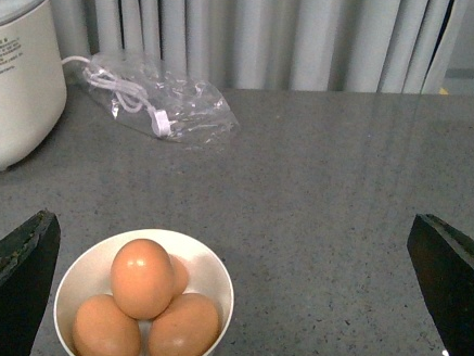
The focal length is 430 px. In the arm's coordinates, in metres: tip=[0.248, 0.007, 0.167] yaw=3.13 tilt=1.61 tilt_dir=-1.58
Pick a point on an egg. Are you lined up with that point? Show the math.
Egg: pixel (107, 340)
Where the gripper would land if lowered straight down: below the image
Offset right in the image: about -0.065 m
Offset up in the image: about 0.095 m
Image right, in the arm's axes = (cos(yaw), sin(yaw)) = (cos(3.13), sin(3.13)) = (-1.000, 0.012)
Image up, in the arm's axes = (-sin(yaw), cos(yaw)) = (-0.012, -1.000)
Move = offset right * image right + offset up * image up = -0.065 * (-1.000, 0.012) + 0.095 * (-0.012, -1.000) = (0.064, -0.096) m
Target = tip + move = (0.248, 0.007) + (0.064, -0.096) = (0.312, -0.089) m
Length of the move = sqrt(0.064^2 + (-0.096)^2) = 0.115 m
Lined up (within 0.02 m)? 0.115 >= 0.02, so no
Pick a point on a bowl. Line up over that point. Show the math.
Bowl: pixel (86, 279)
Where the gripper would land if lowered straight down: below the image
Offset right in the image: about -0.089 m
Offset up in the image: about 0.144 m
Image right, in the arm's axes = (cos(yaw), sin(yaw)) = (cos(3.13), sin(3.13)) = (-1.000, 0.012)
Image up, in the arm's axes = (-sin(yaw), cos(yaw)) = (-0.012, -1.000)
Move = offset right * image right + offset up * image up = -0.089 * (-1.000, 0.012) + 0.144 * (-0.012, -1.000) = (0.087, -0.145) m
Target = tip + move = (0.248, 0.007) + (0.087, -0.145) = (0.335, -0.138) m
Length of the move = sqrt(0.087^2 + (-0.145)^2) = 0.169 m
Lined up before moving (within 0.02 m)? 0.169 >= 0.02, so no
